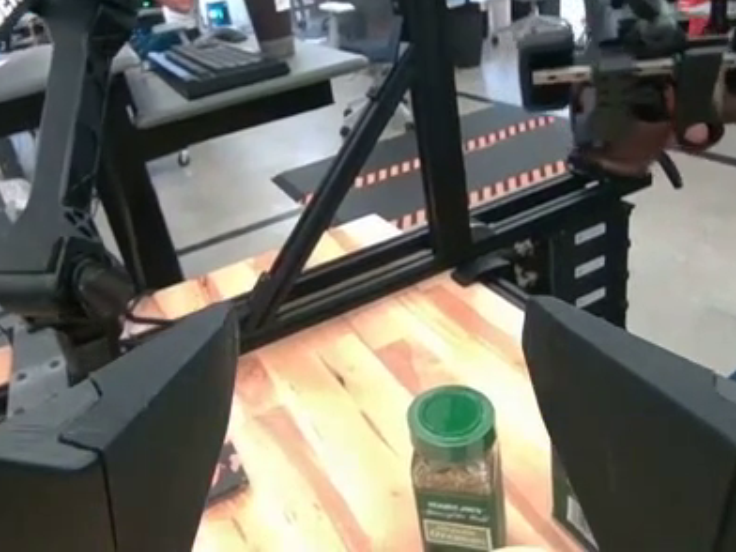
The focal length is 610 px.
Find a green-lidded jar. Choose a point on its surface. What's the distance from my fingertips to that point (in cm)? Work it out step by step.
Where the fingertips would meet: at (390, 326), depth ~ 11.0 cm
Green-lidded jar: at (451, 412), depth ~ 31.2 cm
Forward = object depth - fingertip depth = 31.2 - 11.0 = 20.2 cm
Right of the fingertips ~ 5.0 cm
Down from the fingertips ~ 7.9 cm
Straight-line distance = sqrt(forward**2 + right**2 + down**2) = sqrt(20.2**2 + 5.0**2 + 7.9**2) = 22.3 cm
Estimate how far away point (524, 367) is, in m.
0.487
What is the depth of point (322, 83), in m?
0.921
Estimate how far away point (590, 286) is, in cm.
71.8
